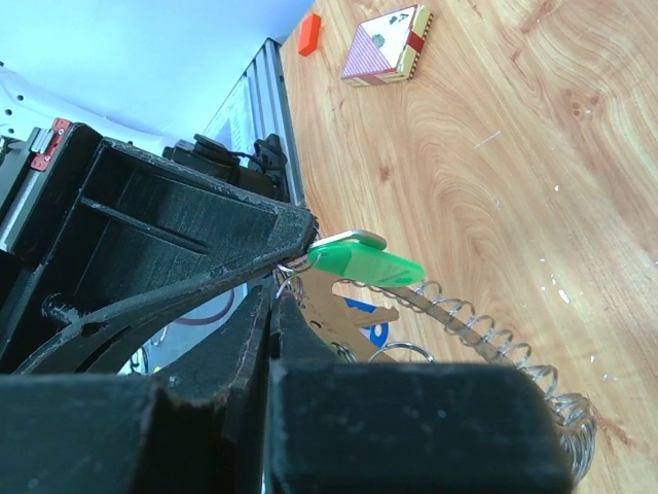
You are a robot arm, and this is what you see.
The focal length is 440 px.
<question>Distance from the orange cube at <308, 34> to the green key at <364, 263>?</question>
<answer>About 51.8 cm</answer>
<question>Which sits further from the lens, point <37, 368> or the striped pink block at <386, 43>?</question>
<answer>The striped pink block at <386, 43></answer>
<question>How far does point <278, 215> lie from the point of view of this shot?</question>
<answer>About 14.6 cm</answer>
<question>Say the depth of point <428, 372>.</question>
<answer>About 3.5 cm</answer>
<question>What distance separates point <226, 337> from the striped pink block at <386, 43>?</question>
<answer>About 41.2 cm</answer>
